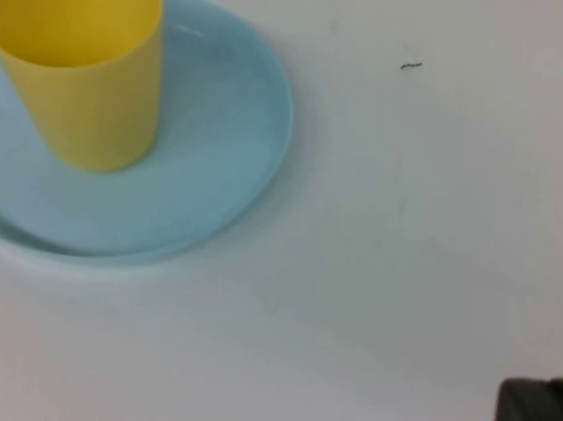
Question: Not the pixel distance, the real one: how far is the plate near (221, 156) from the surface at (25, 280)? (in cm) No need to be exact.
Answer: The distance from the plate near (221, 156) to the surface at (25, 280) is 12 cm.

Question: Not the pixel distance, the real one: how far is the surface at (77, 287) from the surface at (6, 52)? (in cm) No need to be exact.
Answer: The distance from the surface at (77, 287) to the surface at (6, 52) is 11 cm.

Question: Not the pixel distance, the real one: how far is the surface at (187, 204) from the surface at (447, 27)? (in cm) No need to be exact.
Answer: The distance from the surface at (187, 204) to the surface at (447, 27) is 19 cm.

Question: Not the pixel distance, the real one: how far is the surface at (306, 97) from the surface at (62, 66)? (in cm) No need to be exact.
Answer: The distance from the surface at (306, 97) to the surface at (62, 66) is 13 cm.

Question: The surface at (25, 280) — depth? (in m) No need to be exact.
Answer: The surface at (25, 280) sits 0.35 m from the camera.

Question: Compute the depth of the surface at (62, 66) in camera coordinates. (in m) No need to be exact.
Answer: From the lens, the surface at (62, 66) is about 0.38 m away.

